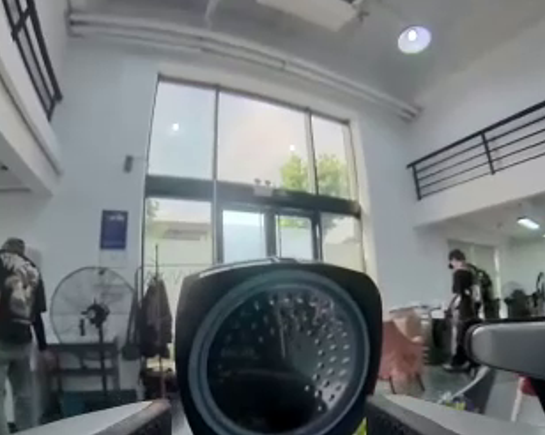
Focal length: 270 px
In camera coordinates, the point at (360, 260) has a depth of 451 cm.
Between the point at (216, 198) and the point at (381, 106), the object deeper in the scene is the point at (381, 106).
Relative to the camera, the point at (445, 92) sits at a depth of 459 cm.
